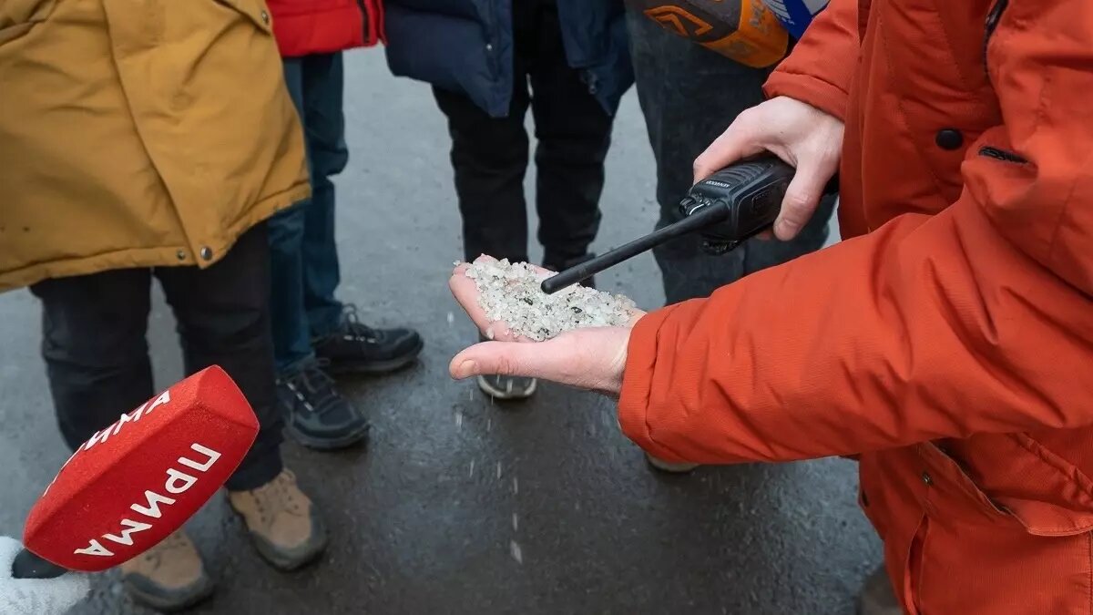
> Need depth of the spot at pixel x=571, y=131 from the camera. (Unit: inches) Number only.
67.3
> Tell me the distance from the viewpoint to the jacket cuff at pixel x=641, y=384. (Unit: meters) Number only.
1.080
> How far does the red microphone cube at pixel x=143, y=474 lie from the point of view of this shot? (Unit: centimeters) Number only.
105.7
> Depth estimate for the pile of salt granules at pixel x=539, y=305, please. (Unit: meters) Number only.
1.289
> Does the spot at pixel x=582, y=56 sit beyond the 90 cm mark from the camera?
Yes.
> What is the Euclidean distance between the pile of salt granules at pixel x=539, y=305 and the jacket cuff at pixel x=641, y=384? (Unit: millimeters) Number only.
230
